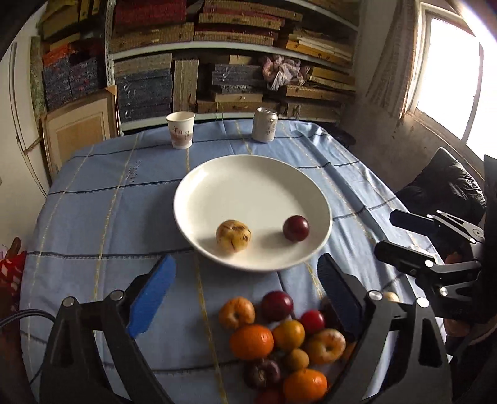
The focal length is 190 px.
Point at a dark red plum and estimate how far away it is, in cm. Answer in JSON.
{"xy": [296, 228], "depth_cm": 26.2}
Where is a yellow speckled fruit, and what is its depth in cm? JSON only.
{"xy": [234, 238], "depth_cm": 23.2}
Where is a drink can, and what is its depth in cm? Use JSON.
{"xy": [265, 124], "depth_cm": 47.6}
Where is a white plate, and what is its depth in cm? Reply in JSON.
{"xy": [217, 177], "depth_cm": 36.2}
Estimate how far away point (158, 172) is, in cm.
37.9
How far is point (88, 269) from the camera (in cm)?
20.3
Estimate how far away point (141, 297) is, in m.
0.069
